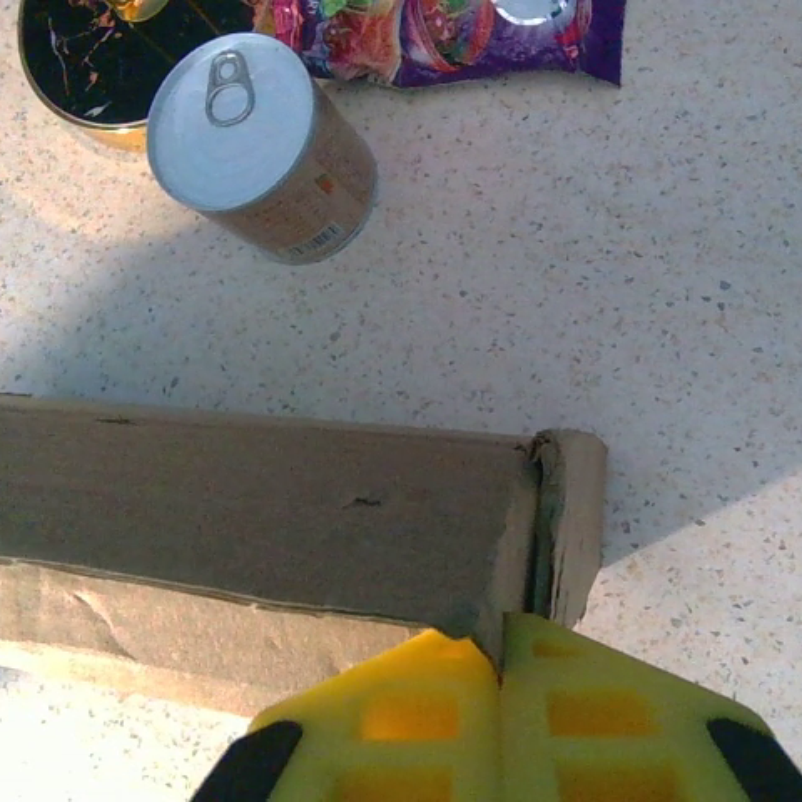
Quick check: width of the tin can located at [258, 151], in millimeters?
66 millimeters
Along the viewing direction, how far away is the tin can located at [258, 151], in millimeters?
253 millimeters
